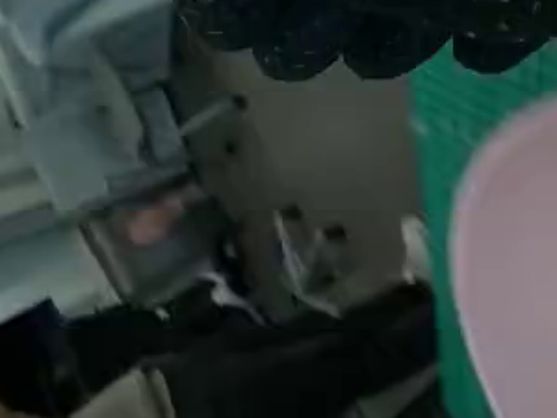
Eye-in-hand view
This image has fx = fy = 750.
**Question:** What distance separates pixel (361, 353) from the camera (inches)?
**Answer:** 68.3 inches

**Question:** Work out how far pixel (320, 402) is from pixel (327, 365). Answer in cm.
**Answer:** 8.2 centimetres

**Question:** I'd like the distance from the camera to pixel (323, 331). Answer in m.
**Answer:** 1.795 metres

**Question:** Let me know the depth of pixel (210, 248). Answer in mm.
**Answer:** 4041 millimetres

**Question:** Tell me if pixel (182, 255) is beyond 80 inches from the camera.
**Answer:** yes

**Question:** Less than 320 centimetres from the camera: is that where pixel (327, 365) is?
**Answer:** yes

